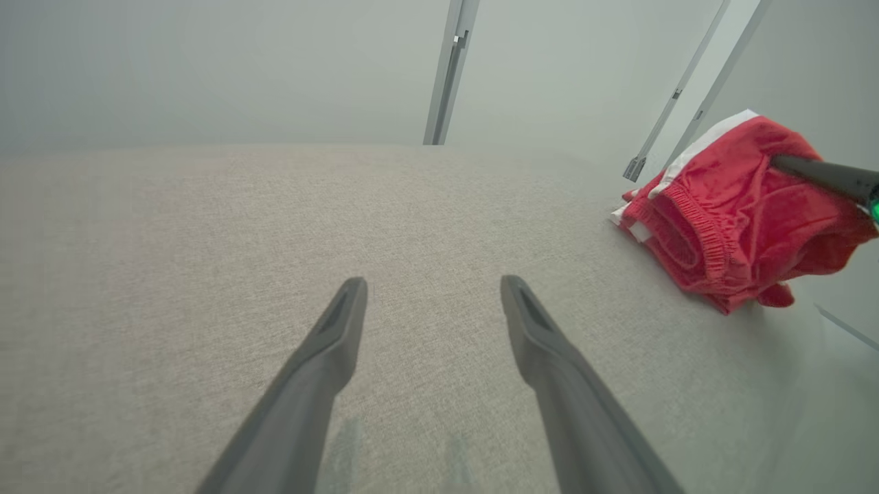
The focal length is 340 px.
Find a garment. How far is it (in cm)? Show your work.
Position in the image: (743, 228)
Edge pixels: (684, 150), (790, 278)
Span in the image = √((790 - 684)² + (278 - 150)²) = 166 px
Real span ≈ 14.4 cm
Depth = focal length · real span / span in the image = 340 · 14.4 / 166 = 29.5 cm
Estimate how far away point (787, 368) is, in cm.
27.5
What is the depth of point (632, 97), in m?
1.086
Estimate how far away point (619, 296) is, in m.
0.272
